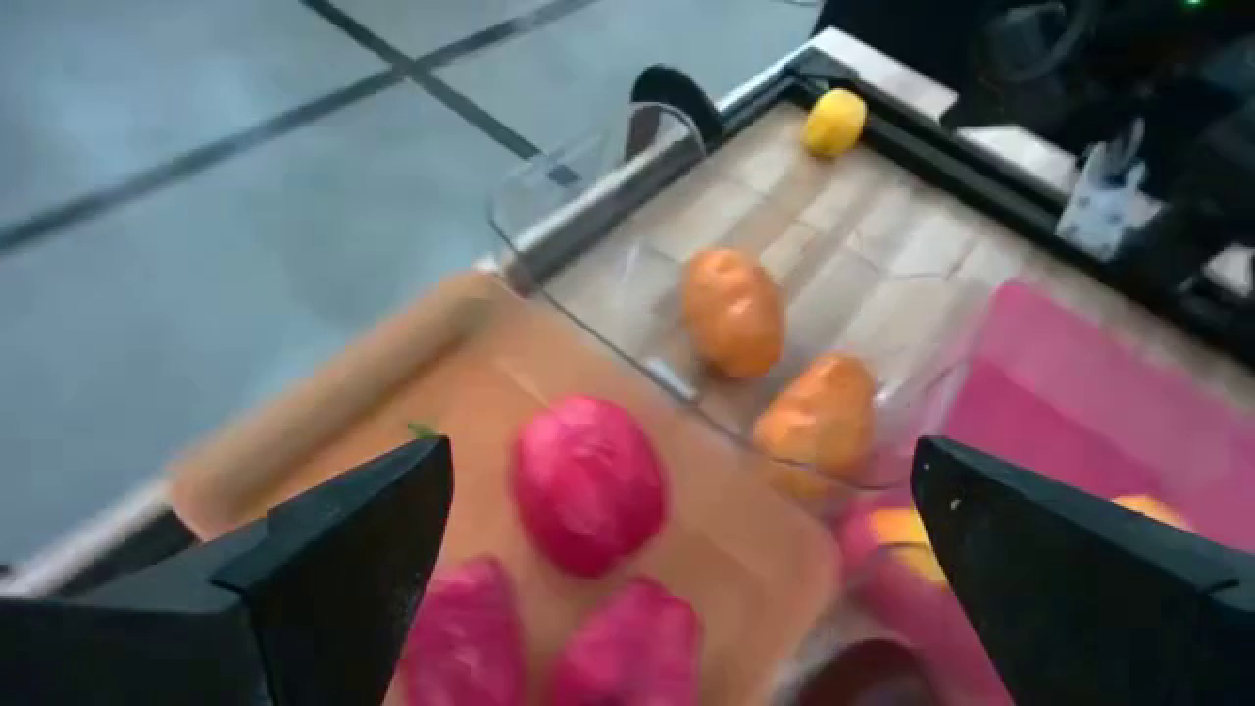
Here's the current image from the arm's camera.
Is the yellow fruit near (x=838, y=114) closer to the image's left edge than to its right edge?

no

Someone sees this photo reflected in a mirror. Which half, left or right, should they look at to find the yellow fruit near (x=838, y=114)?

left

